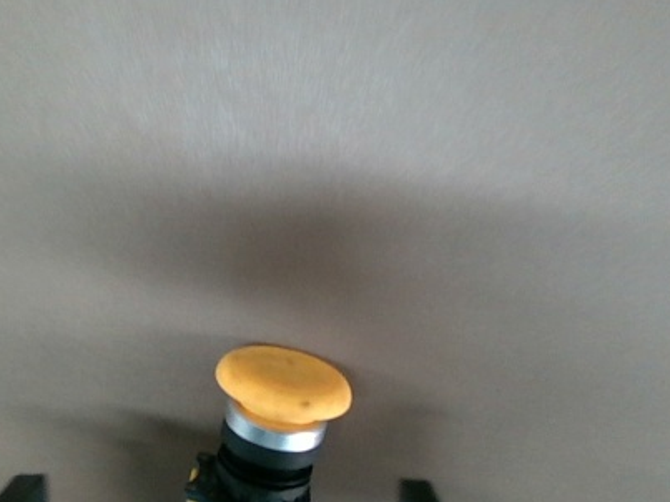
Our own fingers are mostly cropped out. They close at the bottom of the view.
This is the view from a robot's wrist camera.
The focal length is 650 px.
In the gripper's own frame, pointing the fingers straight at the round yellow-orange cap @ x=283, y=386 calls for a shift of 1.5 centimetres right and 2.4 centimetres up.
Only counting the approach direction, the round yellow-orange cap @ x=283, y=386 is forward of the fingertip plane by 2.0 centimetres.
